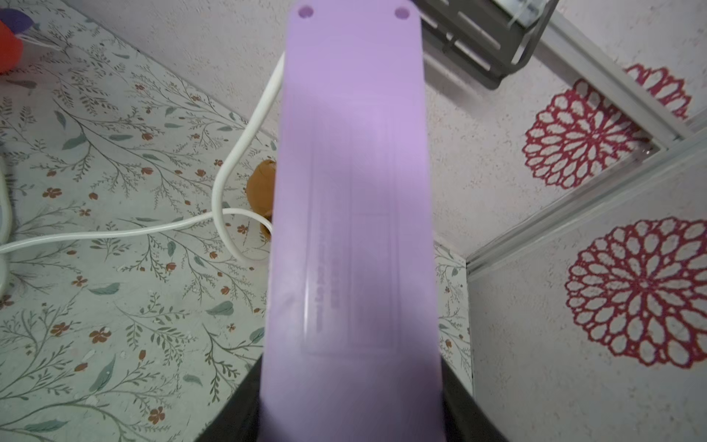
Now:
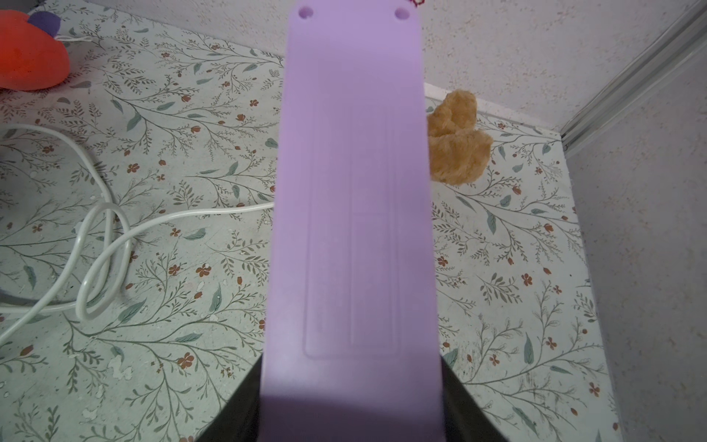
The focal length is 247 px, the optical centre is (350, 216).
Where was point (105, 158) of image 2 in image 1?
[19, 171]
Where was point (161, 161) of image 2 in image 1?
[93, 195]
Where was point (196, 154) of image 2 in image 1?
[138, 198]
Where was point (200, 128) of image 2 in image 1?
[152, 171]
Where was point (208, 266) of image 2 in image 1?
[107, 331]
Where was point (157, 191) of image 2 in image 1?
[74, 227]
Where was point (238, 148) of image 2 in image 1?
[187, 203]
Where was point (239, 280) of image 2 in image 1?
[141, 354]
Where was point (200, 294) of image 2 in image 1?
[84, 366]
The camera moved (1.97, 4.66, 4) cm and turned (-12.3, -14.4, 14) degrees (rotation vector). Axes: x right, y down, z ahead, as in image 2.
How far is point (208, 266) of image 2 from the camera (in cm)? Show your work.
In image 1: (107, 331)
Lens distortion: small, but non-square pixels can throw off triangulation
Depth by eye ≈ 32.4 cm
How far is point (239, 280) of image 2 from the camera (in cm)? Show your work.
In image 1: (141, 354)
Lens distortion: small, but non-square pixels can throw off triangulation
Depth by eye ≈ 32.2 cm
